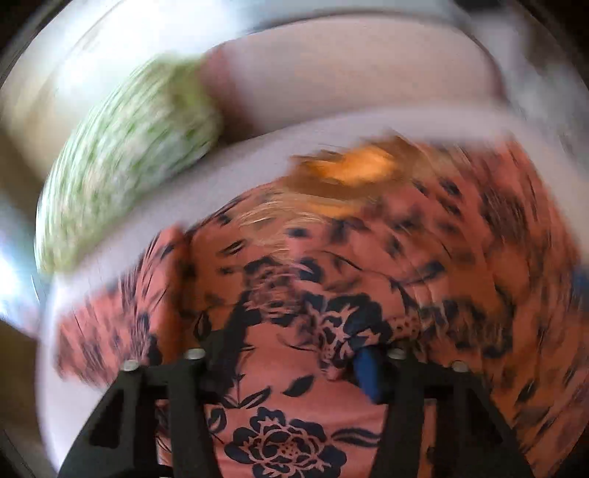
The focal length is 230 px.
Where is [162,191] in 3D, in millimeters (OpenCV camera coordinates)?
(-238, -112, 356)

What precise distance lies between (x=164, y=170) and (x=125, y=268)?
18.6cm

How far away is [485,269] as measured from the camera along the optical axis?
0.465 ft

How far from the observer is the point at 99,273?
0.284 meters

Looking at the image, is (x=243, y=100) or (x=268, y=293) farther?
(x=243, y=100)

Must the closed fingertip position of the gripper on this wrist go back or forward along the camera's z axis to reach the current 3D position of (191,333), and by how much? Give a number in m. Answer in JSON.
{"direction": "forward", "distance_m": 0.043}

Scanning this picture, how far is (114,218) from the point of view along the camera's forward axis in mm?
344

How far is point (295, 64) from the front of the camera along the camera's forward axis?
301mm

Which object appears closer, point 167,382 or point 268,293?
point 167,382

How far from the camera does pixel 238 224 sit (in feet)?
0.796

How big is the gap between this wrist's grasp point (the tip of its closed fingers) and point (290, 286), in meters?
0.055

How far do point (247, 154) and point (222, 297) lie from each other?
0.834 ft

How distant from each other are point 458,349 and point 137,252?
1.259 ft

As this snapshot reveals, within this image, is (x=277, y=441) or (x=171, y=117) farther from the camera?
(x=171, y=117)

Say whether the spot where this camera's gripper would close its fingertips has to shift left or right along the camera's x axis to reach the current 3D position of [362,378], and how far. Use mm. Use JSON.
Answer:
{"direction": "right", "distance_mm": 27}

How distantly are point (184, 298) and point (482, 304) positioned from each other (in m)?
0.256

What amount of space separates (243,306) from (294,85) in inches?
14.62

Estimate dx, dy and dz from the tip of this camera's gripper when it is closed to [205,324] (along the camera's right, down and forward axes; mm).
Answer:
(-75, 27, 47)

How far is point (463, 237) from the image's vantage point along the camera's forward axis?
16.1 centimetres

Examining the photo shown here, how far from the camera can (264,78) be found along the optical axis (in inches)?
12.32

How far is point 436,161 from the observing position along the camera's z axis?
0.761 ft

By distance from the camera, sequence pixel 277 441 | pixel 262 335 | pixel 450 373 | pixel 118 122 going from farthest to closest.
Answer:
pixel 118 122 → pixel 262 335 → pixel 277 441 → pixel 450 373

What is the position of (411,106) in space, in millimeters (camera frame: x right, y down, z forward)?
(236, -292, 337)

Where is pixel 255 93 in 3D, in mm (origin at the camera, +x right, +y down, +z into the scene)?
(-67, -286, 331)

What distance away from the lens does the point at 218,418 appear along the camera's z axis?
0.130 metres

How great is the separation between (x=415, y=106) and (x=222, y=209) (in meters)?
0.417

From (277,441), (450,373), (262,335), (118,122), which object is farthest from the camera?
(118,122)
